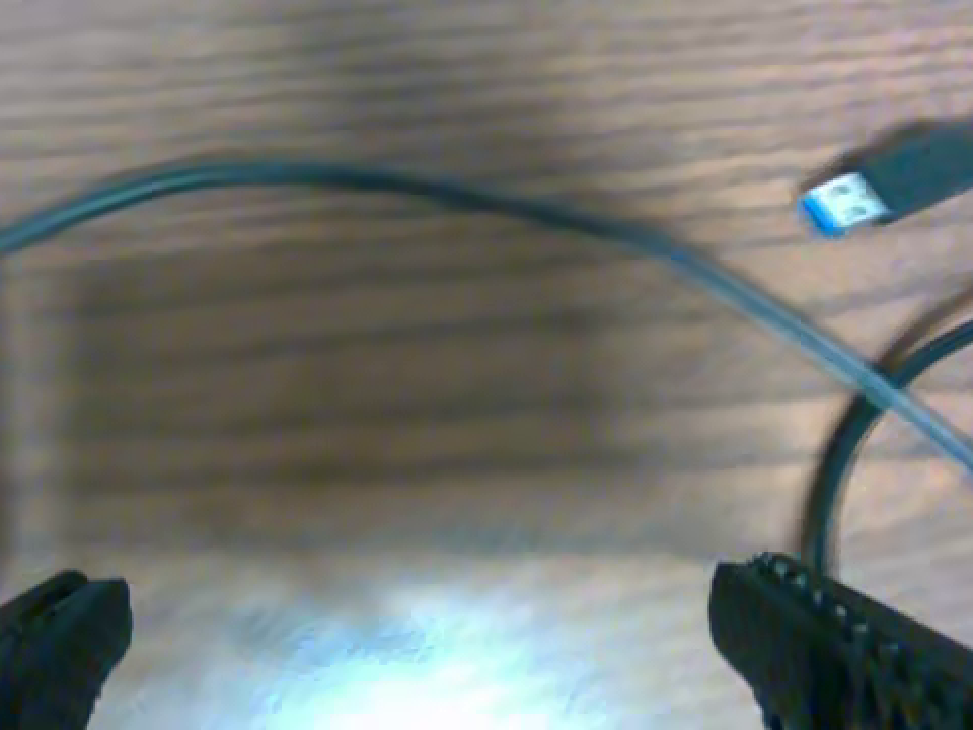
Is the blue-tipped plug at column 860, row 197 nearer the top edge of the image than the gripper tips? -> Yes.
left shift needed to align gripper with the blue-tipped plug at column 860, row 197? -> No.
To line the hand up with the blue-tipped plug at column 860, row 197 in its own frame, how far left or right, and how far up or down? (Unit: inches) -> 3.9 inches to the right, 1.7 inches up.
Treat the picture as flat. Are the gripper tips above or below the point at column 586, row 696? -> Above.
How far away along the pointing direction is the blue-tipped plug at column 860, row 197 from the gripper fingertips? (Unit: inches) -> 3.0 inches.
